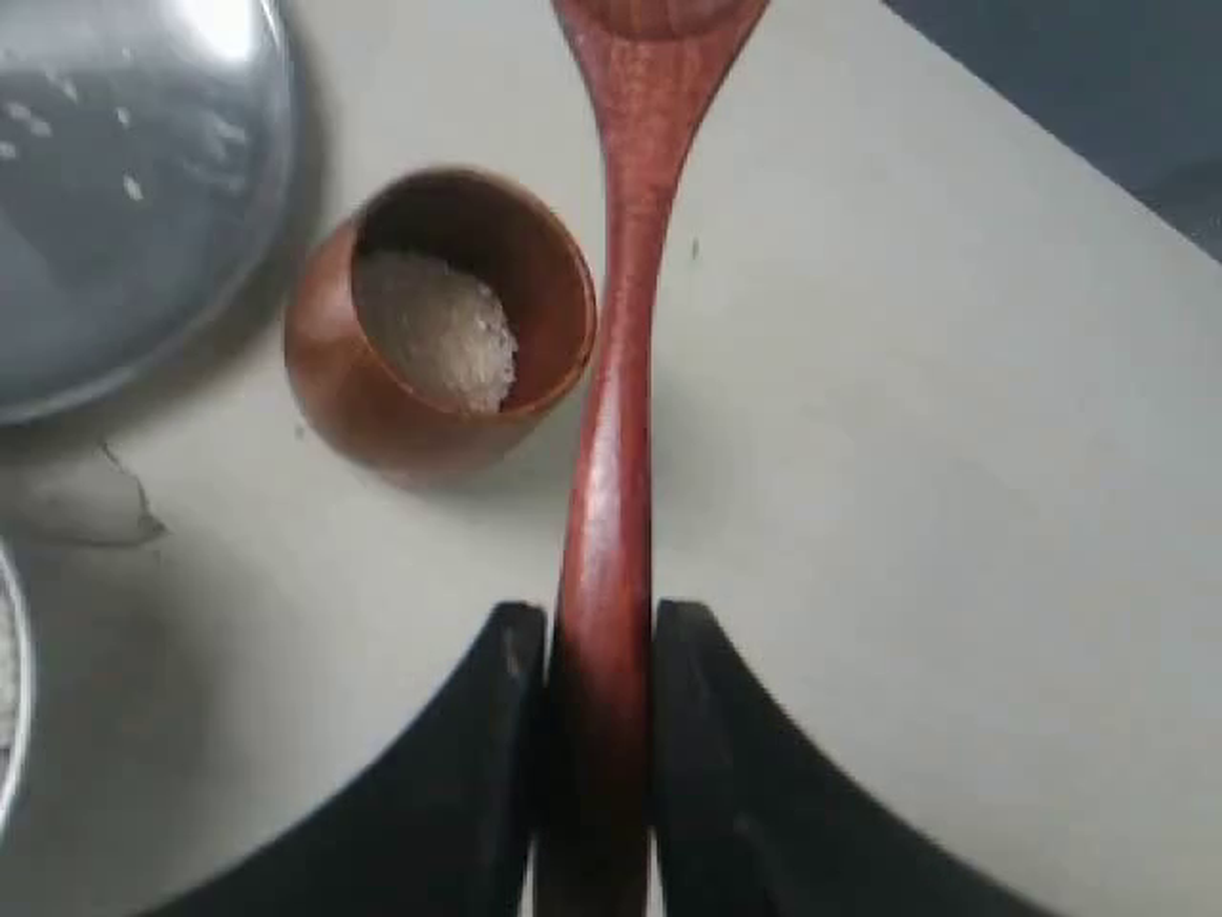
Measured against the bowl at (468,218), the spoon at (655,58) falls to the right in the image.
The bowl at (468,218) is placed, relative to the plate at (146,109), to the right in this shot.
the spoon at (655,58) is the destination; in depth from the camera, the plate at (146,109) goes closer
the depth move for the bowl at (468,218) to reach the spoon at (655,58), relative to the camera, is closer
